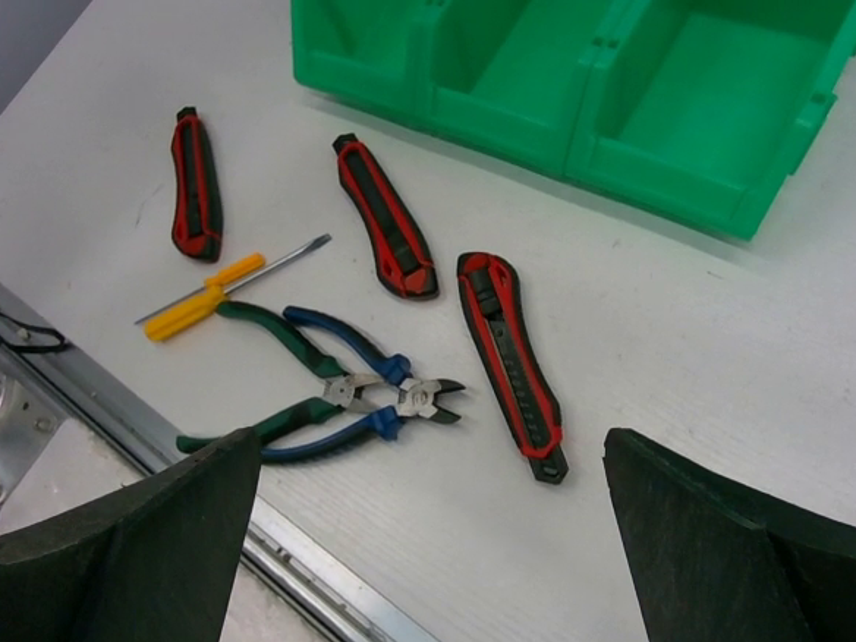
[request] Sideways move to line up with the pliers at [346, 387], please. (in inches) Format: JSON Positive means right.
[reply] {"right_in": -2.2}
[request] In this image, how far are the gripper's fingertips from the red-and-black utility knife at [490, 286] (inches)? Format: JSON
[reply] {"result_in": 9.0}
